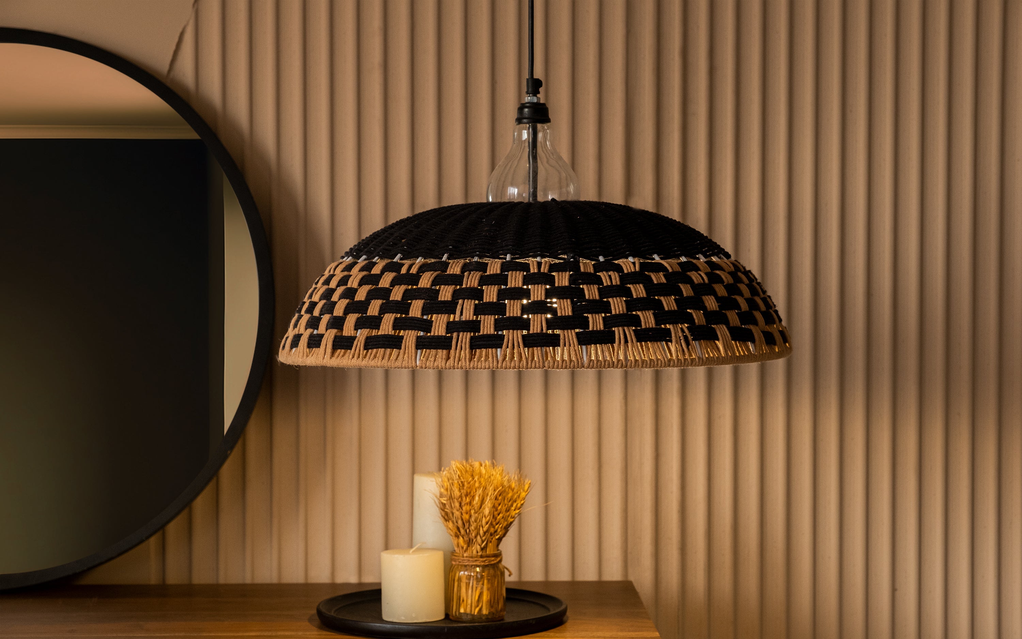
For a two-finger grasp, how wide is the glass jar seen at x=476, y=587 in metres? Digits only.
Answer: 0.06
What's the clear glass light bulb seen at x=546, y=172's width in metres? Digits only.
Answer: 0.08
please estimate depth for the dried wheat bunch seen at x=479, y=504
Give it in metres. Digits only.
Answer: 1.62
